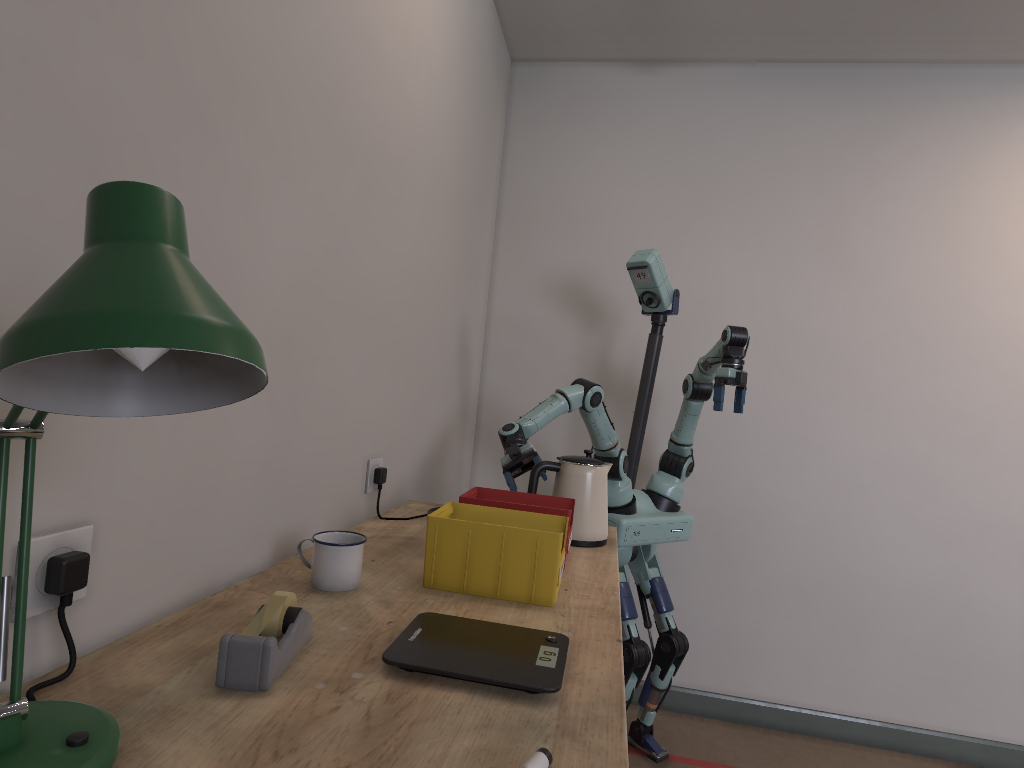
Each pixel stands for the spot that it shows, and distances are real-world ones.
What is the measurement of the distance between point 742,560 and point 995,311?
137.1cm

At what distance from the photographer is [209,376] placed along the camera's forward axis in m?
0.41

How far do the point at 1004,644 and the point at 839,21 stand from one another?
7.909 ft

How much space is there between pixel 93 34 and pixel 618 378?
212.8cm

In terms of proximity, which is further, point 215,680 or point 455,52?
point 455,52

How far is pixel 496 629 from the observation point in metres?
0.83

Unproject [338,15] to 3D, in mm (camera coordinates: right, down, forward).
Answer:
(-329, -699, 1132)

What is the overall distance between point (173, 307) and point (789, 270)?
2530mm

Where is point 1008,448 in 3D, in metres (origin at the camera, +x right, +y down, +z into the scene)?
(1.900, 0.247, 2.284)

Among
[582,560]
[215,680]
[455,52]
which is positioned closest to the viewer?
[215,680]

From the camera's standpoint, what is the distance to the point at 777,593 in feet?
7.88

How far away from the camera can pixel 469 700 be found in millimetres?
669

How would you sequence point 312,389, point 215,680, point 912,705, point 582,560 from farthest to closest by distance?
point 912,705
point 582,560
point 312,389
point 215,680

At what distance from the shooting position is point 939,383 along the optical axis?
7.644 ft

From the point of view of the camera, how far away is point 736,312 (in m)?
2.46

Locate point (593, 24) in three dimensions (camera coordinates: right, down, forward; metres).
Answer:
(0.319, -1.408, 2.338)

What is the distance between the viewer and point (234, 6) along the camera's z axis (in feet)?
2.77

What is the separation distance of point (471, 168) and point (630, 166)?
2.538ft

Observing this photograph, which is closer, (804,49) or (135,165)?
(135,165)

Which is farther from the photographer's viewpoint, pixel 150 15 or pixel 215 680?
pixel 150 15

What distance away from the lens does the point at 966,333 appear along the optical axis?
2320 millimetres

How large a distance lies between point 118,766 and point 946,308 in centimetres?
280.5

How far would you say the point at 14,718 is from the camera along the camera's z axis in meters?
0.48
